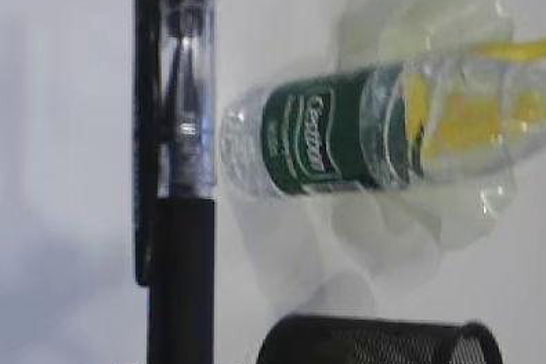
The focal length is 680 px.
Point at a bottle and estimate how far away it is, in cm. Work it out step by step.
Location: (430, 119)
Edges: (412, 60), (428, 183)
Apparent size = √((428 - 412)² + (183 - 60)²) = 124 px
Real size ≈ 5.5 cm
Distance = focal length · real size / apparent size = 680 · 5.5 / 124 = 30.2 cm
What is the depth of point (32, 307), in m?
0.275
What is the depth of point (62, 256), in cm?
28.7
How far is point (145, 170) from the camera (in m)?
0.108
